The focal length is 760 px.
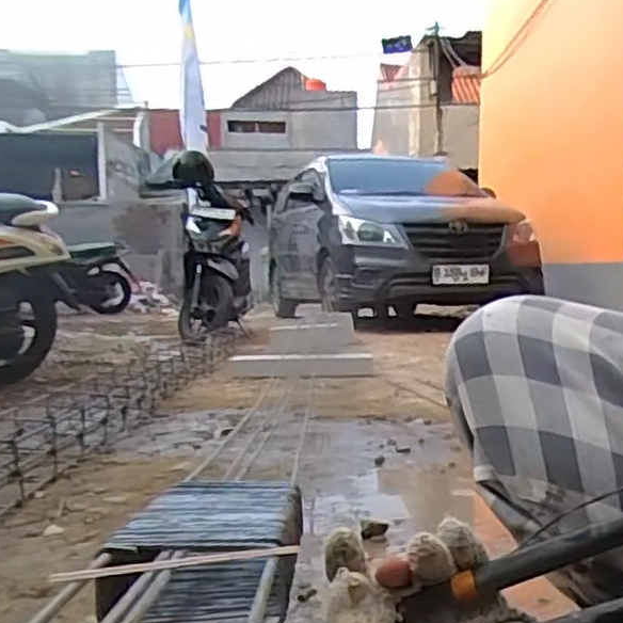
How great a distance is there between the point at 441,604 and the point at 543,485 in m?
0.111

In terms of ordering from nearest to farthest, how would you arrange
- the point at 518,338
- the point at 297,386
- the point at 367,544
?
the point at 518,338
the point at 367,544
the point at 297,386

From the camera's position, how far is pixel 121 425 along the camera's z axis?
83.77 inches

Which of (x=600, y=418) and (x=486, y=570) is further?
(x=600, y=418)

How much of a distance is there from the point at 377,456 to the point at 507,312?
1.286 metres

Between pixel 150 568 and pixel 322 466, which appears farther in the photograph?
pixel 322 466

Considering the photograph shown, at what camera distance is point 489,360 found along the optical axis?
0.462 m

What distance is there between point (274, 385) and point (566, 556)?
249.2cm

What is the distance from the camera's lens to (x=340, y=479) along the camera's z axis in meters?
1.514

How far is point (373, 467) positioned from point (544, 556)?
130.8 centimetres

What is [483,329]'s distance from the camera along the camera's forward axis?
0.476m

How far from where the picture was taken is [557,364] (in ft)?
1.437

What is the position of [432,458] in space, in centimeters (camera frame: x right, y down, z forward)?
(27.4, 33.3, 169.1)

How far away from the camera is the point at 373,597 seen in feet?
1.085

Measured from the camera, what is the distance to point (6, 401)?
109.62 inches

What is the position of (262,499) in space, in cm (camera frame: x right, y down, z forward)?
(-4.7, 18.7, 75.1)

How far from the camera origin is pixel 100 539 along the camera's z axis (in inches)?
47.64

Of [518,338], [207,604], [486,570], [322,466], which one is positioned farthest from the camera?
[322,466]

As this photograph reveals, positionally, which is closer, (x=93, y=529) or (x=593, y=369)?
(x=593, y=369)

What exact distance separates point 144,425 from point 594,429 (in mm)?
1895

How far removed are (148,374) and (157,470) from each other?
1259 mm

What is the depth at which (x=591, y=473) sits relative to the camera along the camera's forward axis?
15.94 inches

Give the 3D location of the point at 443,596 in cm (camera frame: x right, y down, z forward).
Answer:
(6.1, 13.3, 34.3)
